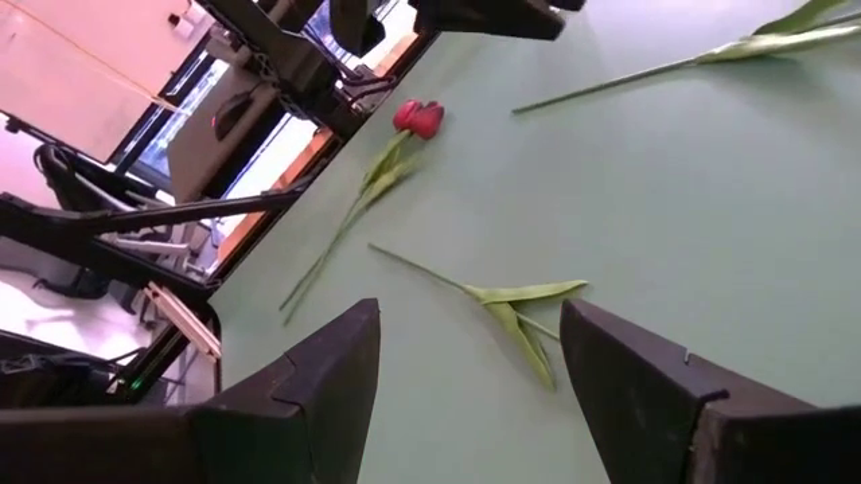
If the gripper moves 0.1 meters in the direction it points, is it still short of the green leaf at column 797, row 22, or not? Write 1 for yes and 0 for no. 1
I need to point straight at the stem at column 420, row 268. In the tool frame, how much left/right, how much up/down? left: 30 millimeters, down: 123 millimeters
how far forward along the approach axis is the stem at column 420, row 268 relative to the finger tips 305 millimeters
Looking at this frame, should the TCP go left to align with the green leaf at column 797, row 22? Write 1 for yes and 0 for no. 0
